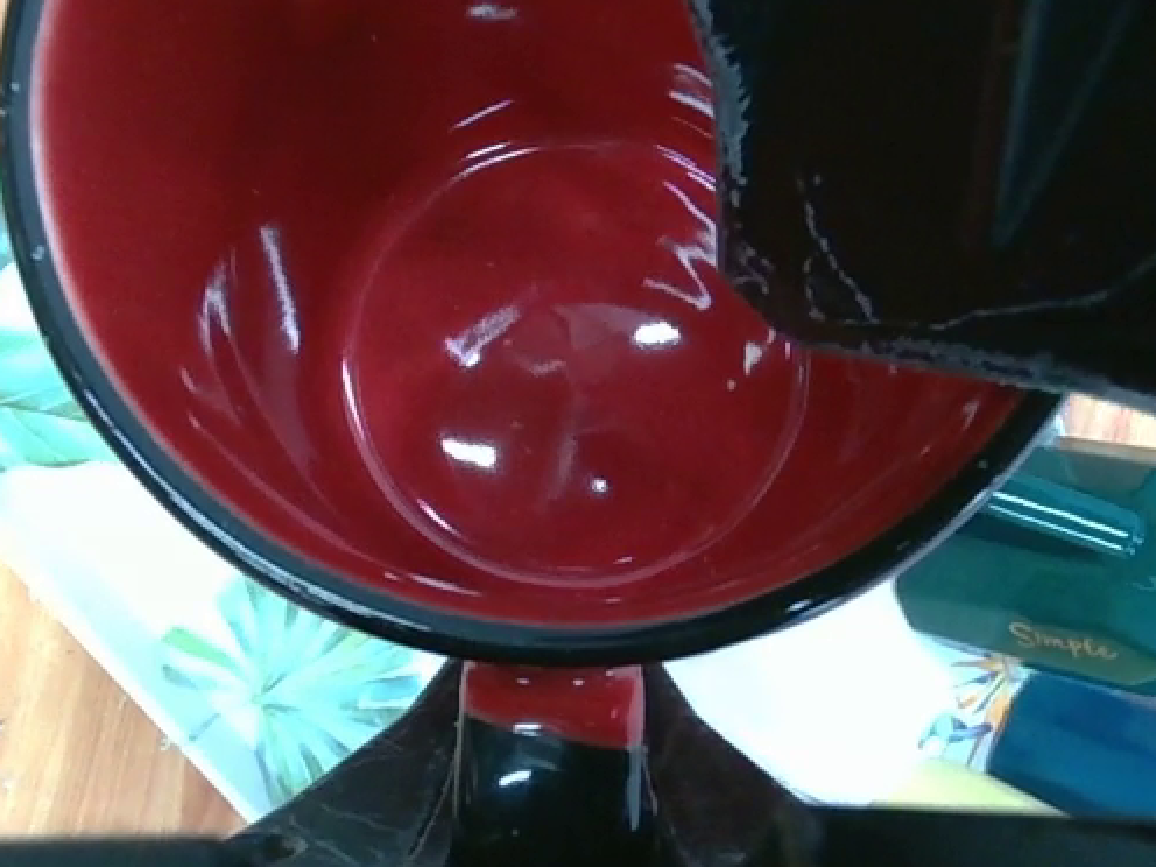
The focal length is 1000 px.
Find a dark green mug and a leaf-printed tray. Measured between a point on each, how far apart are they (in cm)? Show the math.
Dark green mug: at (1131, 572), depth ≈ 29.4 cm
Leaf-printed tray: at (266, 688), depth ≈ 26.5 cm
Difference across the image ≈ 24.9 cm
Depth difference = 29.4 − 26.5 = 2.9 cm
Straight-line distance = √(difference across the image² + depth difference²) = √(24.9² + 2.9²) = 25.1 cm
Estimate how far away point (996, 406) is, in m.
0.08
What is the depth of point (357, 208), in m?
0.14
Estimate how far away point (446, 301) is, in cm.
14.6
